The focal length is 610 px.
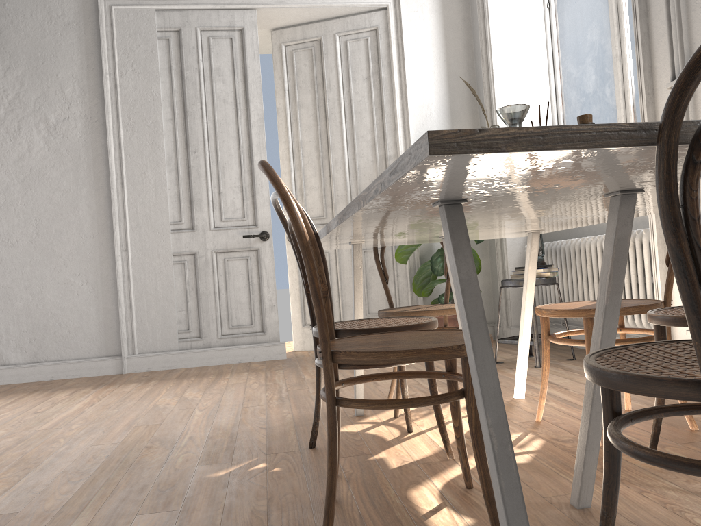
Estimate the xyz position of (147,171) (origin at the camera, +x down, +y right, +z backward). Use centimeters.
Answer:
(-75, -158, -472)

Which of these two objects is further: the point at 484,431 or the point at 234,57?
the point at 234,57

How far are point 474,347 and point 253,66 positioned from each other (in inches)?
170

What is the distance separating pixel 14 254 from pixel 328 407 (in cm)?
406

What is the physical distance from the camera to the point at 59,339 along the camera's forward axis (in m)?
4.60

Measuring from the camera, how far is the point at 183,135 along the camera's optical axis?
4.80 m

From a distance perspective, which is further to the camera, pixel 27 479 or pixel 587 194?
pixel 27 479

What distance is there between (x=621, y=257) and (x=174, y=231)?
3991 millimetres

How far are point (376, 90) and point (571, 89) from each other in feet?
5.07

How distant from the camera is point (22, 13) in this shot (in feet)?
15.2

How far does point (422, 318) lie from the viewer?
7.15 feet

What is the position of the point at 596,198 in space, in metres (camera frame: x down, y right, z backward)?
(-0.15, 0.55, -1.36)

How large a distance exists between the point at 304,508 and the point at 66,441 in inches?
57.4

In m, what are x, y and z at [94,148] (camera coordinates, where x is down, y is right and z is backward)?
(-0.92, -1.97, -4.67)

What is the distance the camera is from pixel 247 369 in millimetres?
4378

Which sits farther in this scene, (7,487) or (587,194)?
(7,487)

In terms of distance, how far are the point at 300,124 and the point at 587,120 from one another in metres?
3.93

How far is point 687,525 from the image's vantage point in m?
1.37

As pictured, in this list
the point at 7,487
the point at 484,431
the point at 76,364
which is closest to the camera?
the point at 484,431

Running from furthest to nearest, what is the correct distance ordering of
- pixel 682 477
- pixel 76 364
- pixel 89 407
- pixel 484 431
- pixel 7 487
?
1. pixel 76 364
2. pixel 89 407
3. pixel 7 487
4. pixel 682 477
5. pixel 484 431

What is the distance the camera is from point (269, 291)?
4.85 meters

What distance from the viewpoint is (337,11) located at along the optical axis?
200 inches

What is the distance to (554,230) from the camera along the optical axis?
103 inches
